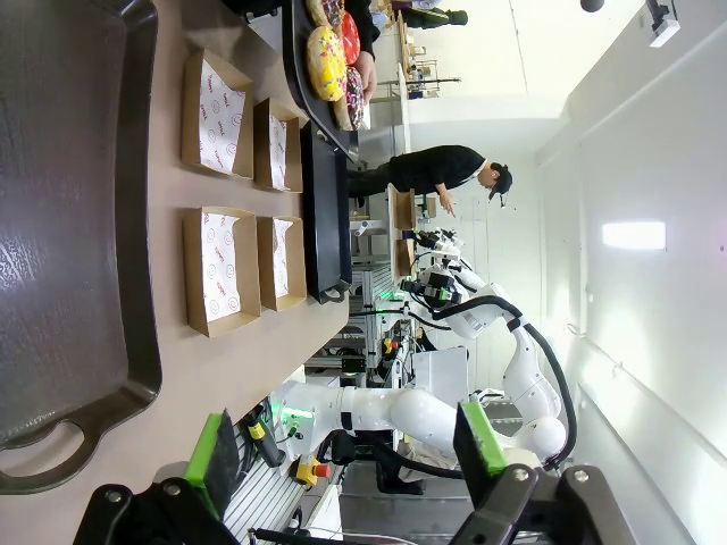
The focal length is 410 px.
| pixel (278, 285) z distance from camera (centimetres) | 67.7 |
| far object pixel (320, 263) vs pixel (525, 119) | pixel (525, 119) |
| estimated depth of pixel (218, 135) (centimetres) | 49.0 |
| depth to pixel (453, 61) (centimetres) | 397.0 |
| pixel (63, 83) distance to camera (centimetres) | 23.8 |
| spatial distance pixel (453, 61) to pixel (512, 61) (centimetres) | 64.6 |
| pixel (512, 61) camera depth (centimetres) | 374.5 |
